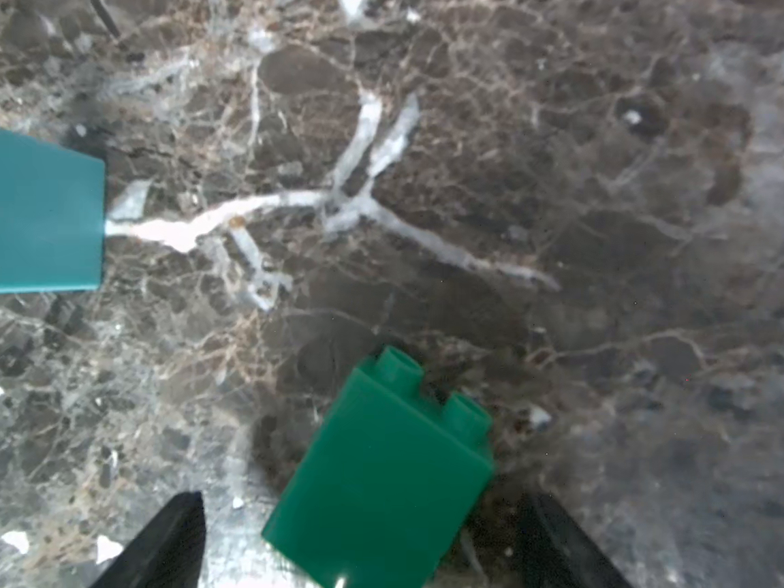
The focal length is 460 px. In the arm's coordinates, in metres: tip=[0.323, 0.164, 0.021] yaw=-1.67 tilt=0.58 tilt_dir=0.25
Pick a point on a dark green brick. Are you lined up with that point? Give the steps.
Dark green brick: at (383, 494)
Going straight down, the gripper lands at: (358, 512)
Gap right in the picture: about 0.005 m
Gap up in the picture: about 0.006 m
Picture right, in the arm's axes = (cos(yaw), sin(yaw)) = (cos(-1.67), sin(-1.67)) = (-0.099, -0.995)
Picture up, in the arm's axes = (-sin(yaw), cos(yaw)) = (0.995, -0.099)
Move = gap right * picture right + gap up * picture up = 0.005 * (-0.099, -0.995) + 0.006 * (0.995, -0.099) = (0.005, -0.006) m
Target = tip + move = (0.323, 0.164) + (0.005, -0.006) = (0.328, 0.158) m
Length of the move = sqrt(0.005^2 + (-0.006)^2) = 0.008 m
Lined up (within 0.02 m)? 0.008 < 0.02, so yes
